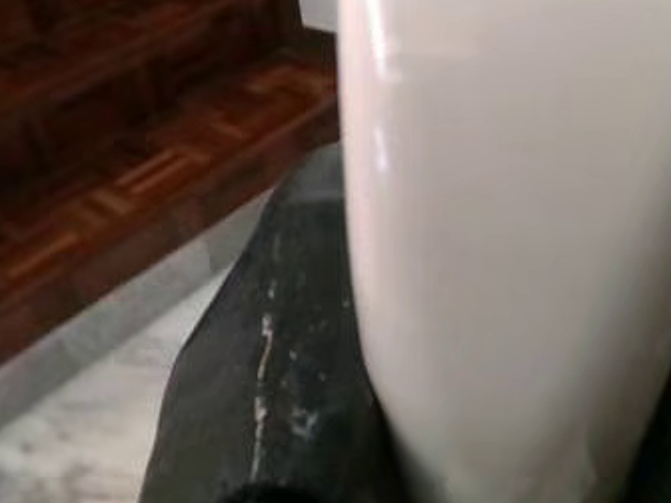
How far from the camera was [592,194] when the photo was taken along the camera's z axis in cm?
6.5

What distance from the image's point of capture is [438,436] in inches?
2.44

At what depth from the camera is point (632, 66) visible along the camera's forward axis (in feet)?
0.20

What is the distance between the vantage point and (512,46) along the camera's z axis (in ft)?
0.20

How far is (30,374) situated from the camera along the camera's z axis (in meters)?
1.20

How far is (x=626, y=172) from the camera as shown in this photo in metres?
0.06

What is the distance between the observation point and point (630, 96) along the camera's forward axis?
0.06 meters

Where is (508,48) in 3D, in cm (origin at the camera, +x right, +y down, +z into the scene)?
(1.4, -1.6, 6.2)

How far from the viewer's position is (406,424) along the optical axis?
0.205 feet

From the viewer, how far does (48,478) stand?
111.0 cm
